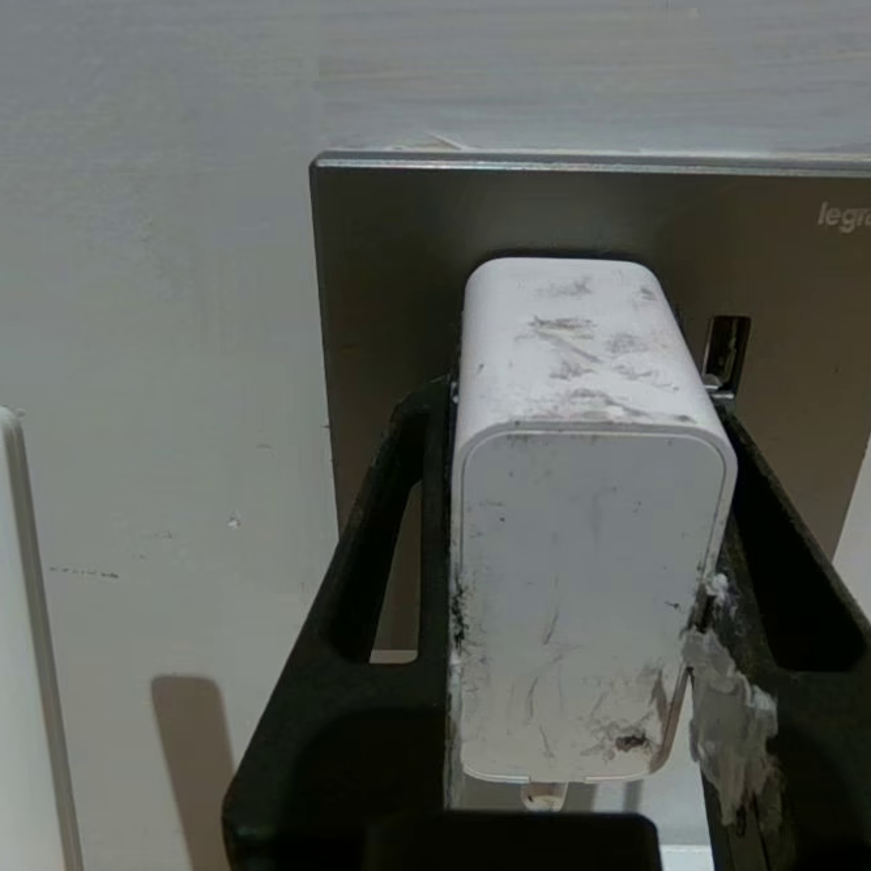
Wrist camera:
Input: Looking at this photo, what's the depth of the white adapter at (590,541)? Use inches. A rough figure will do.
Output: 4 inches.
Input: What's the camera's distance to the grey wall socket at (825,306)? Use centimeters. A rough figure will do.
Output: 13 centimeters.
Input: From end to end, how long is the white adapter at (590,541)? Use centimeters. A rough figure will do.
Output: 7 centimeters.
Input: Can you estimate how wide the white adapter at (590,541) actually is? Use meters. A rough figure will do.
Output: 0.03 meters.
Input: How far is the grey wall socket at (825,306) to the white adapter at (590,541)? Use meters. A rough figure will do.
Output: 0.06 meters.
